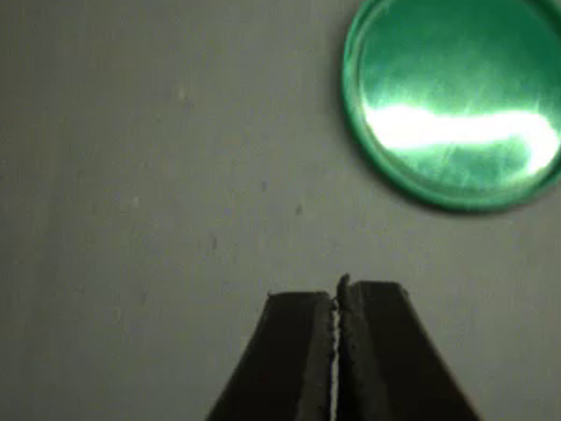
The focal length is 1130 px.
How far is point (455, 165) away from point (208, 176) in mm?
80

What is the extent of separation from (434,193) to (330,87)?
0.05m

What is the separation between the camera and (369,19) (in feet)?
1.23

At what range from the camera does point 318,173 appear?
14.47 inches

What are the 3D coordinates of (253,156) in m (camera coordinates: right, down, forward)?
(-0.009, -0.018, 0.367)

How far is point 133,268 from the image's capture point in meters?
0.35

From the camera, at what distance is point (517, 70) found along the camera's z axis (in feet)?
1.24

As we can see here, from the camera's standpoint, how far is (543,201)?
372 mm

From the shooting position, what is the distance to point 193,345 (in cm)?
34.7

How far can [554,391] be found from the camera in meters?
0.35

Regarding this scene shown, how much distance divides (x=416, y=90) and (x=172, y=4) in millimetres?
86

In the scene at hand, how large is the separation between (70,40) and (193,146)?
0.05m

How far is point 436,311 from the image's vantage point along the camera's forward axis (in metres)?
0.36

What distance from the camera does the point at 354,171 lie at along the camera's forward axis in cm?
37.0

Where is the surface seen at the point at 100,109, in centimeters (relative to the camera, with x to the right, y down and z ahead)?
(-5.7, -3.2, 36.5)

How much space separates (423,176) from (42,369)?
133 mm

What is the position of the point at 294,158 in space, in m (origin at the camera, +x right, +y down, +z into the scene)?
(0.005, -0.017, 0.368)

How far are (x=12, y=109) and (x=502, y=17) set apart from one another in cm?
16.5
